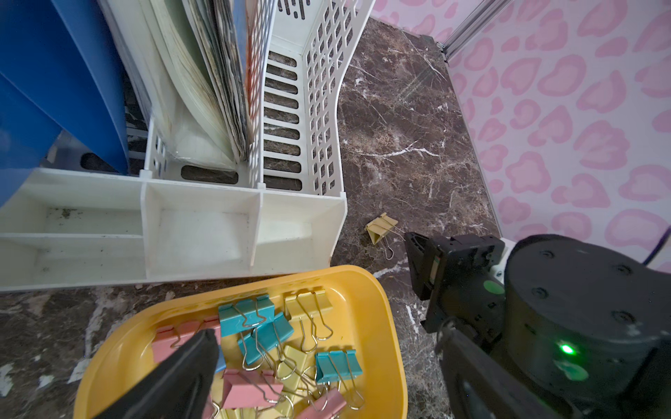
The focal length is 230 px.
Query: Please estimate the fingertips' distance from the cream slotted plastic file organiser seen at (203, 232). Use meters.
Result: around 0.179 meters
Query: Tell me which way, left or right, the TCP should go for the shallow yellow-orange plastic storage box seen at (385, 311).
Result: right
Query: Tell me whether the jaws would still fall short of the shallow yellow-orange plastic storage box seen at (385, 311) once pushed 0.047 meters along their axis. Reply YES or NO.
Result: YES
